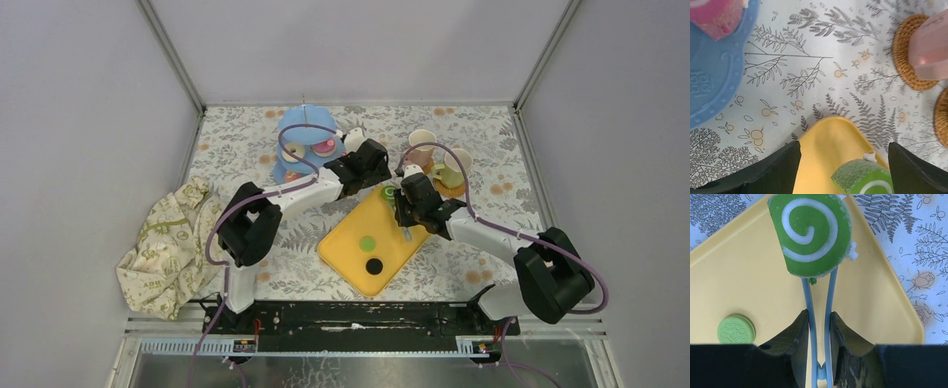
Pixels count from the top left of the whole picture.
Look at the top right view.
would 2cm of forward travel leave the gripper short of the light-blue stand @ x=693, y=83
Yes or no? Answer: yes
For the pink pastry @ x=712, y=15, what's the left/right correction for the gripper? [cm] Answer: left: 9.2cm
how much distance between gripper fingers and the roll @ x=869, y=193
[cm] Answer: 5.4cm
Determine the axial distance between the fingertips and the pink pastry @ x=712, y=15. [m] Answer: 0.067m
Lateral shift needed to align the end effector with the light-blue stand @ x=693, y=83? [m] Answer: left: 0.128m
